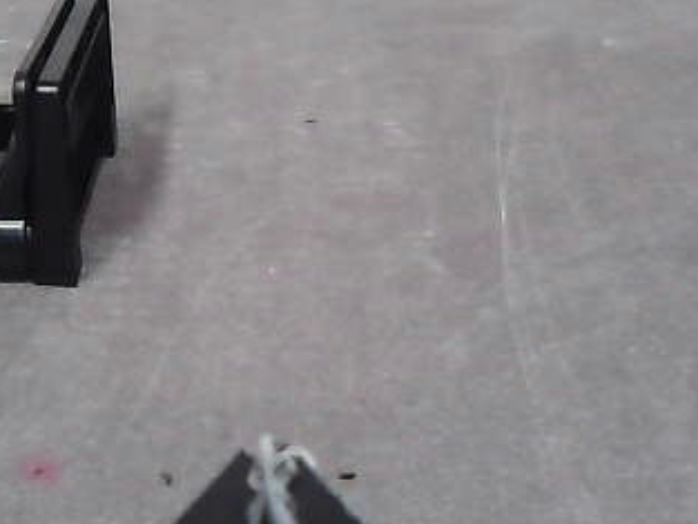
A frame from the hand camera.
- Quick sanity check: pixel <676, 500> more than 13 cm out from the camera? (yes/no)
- Yes
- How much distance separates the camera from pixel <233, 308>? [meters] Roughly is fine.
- 0.36 m
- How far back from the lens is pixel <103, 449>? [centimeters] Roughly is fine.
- 29 cm
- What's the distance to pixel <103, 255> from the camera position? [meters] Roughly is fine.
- 0.38 m
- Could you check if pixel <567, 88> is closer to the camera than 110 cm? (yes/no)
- Yes
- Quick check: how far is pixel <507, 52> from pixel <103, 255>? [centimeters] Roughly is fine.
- 30 cm
